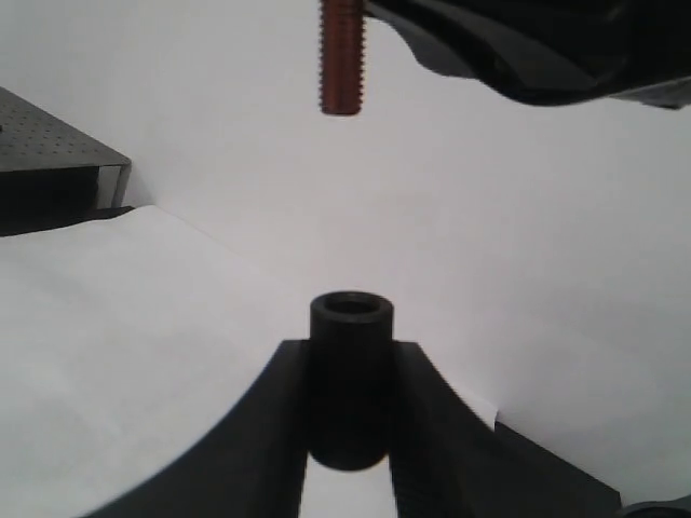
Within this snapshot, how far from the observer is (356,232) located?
707mm

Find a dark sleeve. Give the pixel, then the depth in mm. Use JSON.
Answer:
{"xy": [351, 382], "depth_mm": 101}

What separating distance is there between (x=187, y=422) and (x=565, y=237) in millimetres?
445

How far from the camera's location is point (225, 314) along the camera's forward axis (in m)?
0.642

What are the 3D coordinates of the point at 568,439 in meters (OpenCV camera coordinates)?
(0.277, 0.254, 0.672)

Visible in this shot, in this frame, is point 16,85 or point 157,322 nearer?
point 157,322

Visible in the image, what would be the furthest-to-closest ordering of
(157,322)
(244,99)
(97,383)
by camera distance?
1. (244,99)
2. (157,322)
3. (97,383)

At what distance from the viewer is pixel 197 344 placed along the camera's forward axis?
57.0 centimetres

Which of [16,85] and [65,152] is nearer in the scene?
[65,152]

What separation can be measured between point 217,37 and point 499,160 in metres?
0.404

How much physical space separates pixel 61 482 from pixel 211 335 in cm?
23.5

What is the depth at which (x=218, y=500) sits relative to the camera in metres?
0.062

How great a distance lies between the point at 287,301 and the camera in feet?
2.392

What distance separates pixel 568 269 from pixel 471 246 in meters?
0.112

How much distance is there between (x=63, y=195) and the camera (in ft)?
2.460

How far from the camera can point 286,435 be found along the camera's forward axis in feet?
0.268

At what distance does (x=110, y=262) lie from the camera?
0.649 meters

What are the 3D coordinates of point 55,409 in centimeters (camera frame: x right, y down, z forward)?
(-23.1, 13.8, 42.8)
